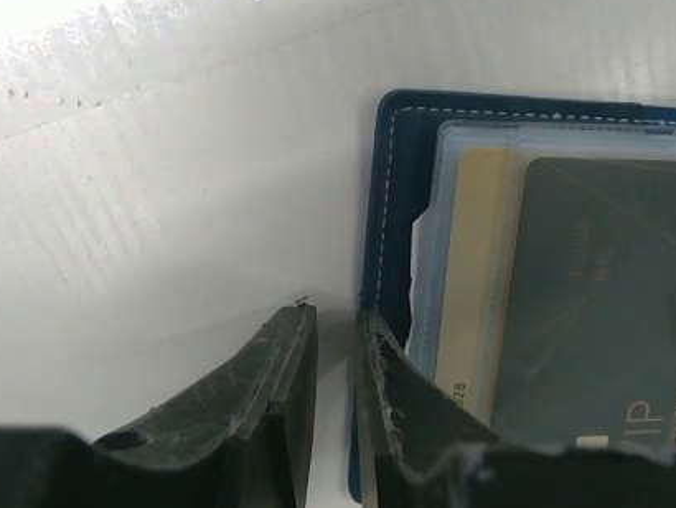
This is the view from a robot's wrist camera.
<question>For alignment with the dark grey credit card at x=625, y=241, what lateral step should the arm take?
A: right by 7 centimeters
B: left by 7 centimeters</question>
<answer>A</answer>
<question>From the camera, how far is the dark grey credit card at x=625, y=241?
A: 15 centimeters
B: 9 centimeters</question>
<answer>A</answer>
